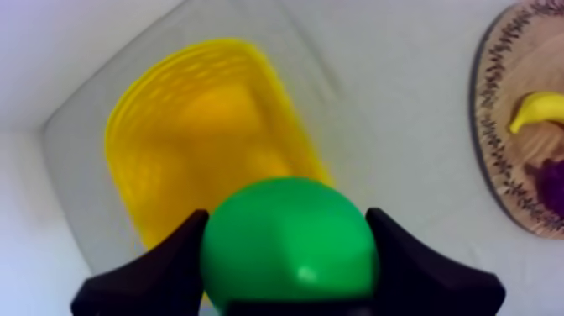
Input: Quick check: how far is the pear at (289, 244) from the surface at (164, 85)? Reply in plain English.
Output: It's about 26.8 cm.
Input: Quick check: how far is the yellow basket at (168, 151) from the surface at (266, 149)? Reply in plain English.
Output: It's about 11.8 cm.
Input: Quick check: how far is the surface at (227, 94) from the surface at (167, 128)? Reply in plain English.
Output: It's about 8.1 cm.
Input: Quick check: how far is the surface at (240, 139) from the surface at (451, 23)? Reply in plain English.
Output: It's about 29.3 cm.
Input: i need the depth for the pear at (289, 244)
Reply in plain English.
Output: About 9.4 cm.
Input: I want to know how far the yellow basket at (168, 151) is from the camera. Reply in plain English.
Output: It's about 37.1 cm away.
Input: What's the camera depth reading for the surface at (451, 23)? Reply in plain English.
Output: I'd say 32.8 cm.
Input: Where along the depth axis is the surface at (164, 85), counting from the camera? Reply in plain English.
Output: It's about 31.0 cm away.
